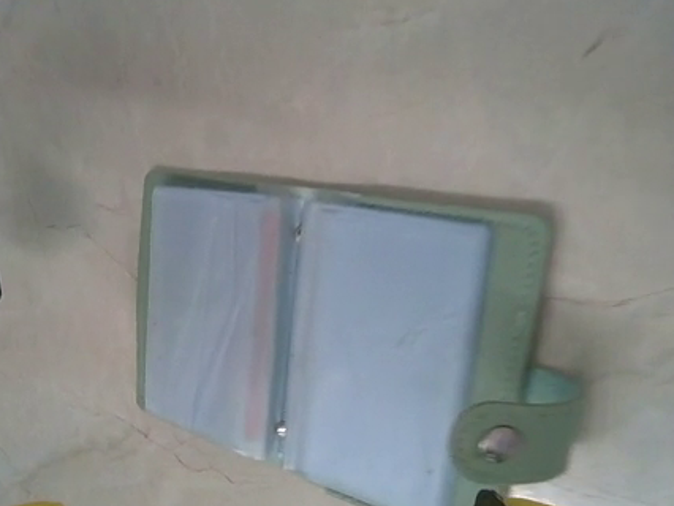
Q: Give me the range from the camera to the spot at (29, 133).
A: 0.297 m
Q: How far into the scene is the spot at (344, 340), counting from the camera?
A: 0.203 m
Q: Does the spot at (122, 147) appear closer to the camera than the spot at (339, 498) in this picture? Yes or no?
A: no
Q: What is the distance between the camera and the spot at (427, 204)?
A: 0.192 m
